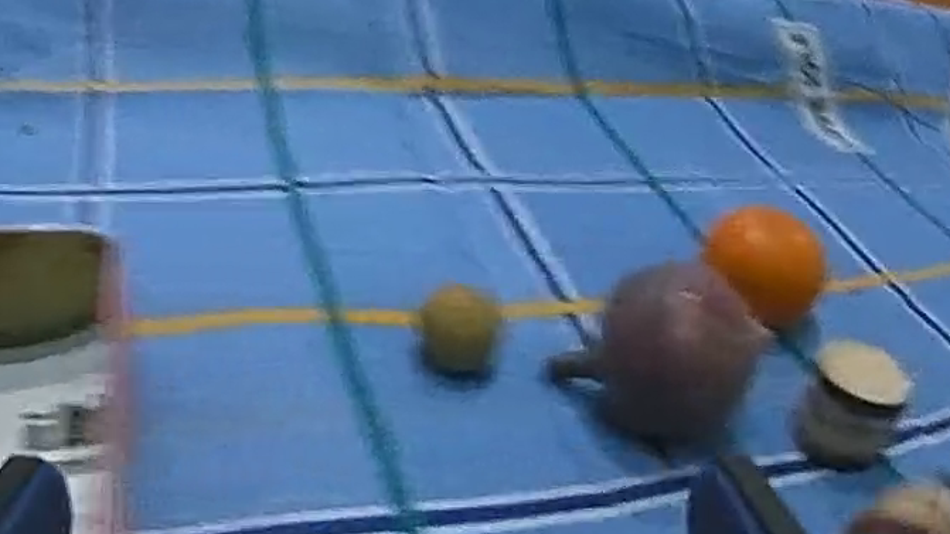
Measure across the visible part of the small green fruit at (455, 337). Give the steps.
Real size ≈ 2.6 cm
Opposite edges: (447, 373), (468, 287)
Size in the image = √((468 - 447)² + (373 - 287)²) = 89 px
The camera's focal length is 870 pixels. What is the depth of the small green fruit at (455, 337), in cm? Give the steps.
Depth = focal length × real size / size in the image = 870 × 2.6 / 89 = 25.4 cm
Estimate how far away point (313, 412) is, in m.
0.233
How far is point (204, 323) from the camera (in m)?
0.258
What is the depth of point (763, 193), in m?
0.365
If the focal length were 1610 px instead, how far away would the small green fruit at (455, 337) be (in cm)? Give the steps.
Depth = focal length × real size / size in the image = 1610 × 2.6 / 89 = 47.0 cm
